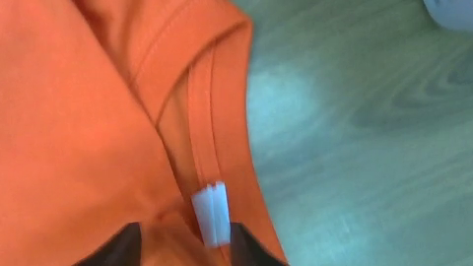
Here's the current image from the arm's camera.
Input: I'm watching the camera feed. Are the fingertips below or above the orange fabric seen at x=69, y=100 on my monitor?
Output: In the photo, the fingertips are below the orange fabric seen at x=69, y=100.
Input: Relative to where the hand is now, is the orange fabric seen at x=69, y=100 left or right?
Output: The orange fabric seen at x=69, y=100? left.
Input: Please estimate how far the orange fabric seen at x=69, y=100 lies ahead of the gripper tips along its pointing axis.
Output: That'd be 2.9 in.
